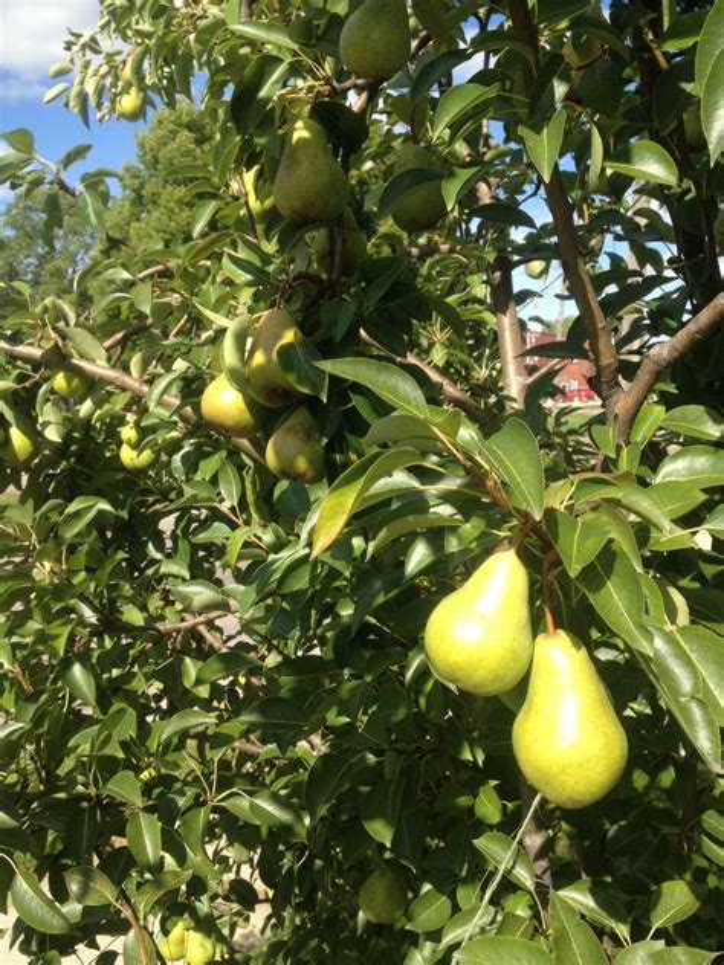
> Could you figure out which of the small green fruit at pixel (382, 897) and the leaf at pixel (355, 492) is farther away?
The small green fruit.
> Would the small green fruit at pixel (382, 897) go between two walls 90 mm apart?
Yes.
> how long is the thing, the ripe pear at pixel (568, 726)
I need it in mm.
101 mm.
> How far is the ripe pear at pixel (568, 726) from where the picture was taken? I need it in mm.
747 mm.
> gripper aperture needed for the ripe pear at pixel (568, 726)? I need it in mm.
60 mm.
